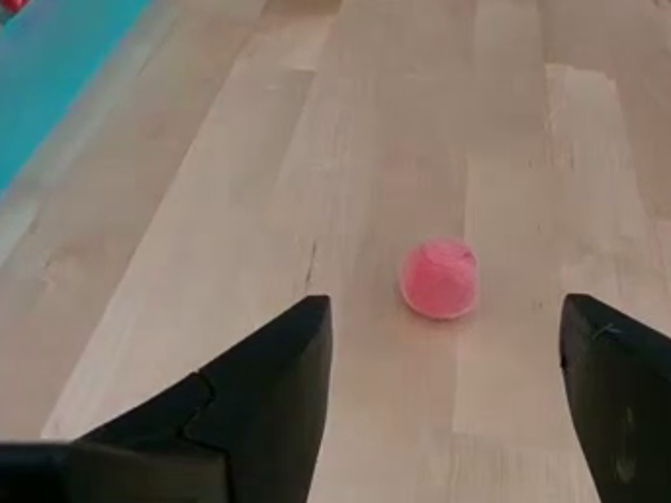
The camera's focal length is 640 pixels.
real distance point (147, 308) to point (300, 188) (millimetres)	93
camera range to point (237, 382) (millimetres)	76
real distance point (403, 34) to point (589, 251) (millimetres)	198
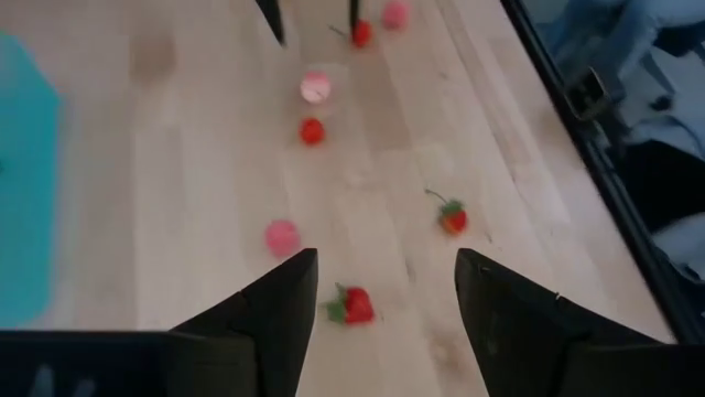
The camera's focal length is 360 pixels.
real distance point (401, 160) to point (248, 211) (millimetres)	164
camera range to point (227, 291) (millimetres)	311
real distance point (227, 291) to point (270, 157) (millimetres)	137
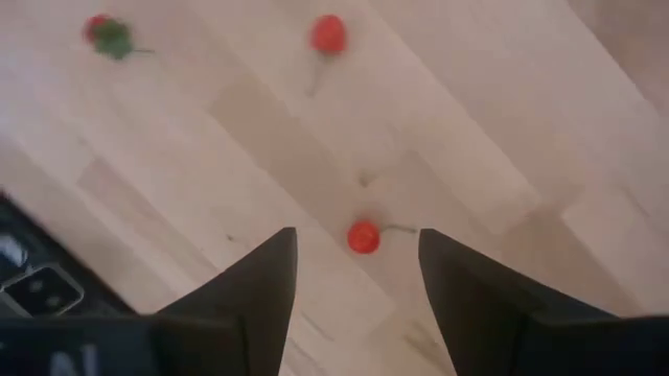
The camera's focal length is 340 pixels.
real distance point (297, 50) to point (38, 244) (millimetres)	284
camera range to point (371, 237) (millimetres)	255
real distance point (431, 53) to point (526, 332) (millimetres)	223
